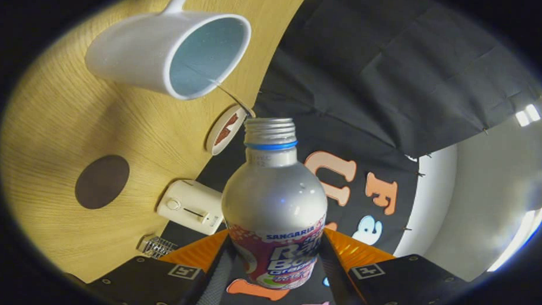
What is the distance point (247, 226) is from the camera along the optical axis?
0.093 metres

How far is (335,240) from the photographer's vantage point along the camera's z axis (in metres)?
0.110

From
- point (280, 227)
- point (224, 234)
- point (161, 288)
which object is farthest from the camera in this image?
point (224, 234)

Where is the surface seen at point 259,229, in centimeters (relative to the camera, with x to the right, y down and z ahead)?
(-0.6, 4.5, 9.1)

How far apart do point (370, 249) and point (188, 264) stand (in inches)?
4.22

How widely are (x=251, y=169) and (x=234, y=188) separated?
16 millimetres

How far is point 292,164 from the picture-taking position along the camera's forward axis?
102 mm

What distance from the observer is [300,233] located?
9.3 cm

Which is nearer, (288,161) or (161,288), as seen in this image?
(161,288)

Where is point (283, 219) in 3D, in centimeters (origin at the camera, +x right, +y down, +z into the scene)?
(0.6, 3.8, 8.9)

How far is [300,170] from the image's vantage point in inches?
4.04

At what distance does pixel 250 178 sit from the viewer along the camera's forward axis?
0.098m

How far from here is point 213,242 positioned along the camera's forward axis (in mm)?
110

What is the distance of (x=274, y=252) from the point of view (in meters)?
0.096

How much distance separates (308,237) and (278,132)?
69 millimetres

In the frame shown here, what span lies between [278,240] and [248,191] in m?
0.034

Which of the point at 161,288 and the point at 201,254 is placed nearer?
the point at 161,288
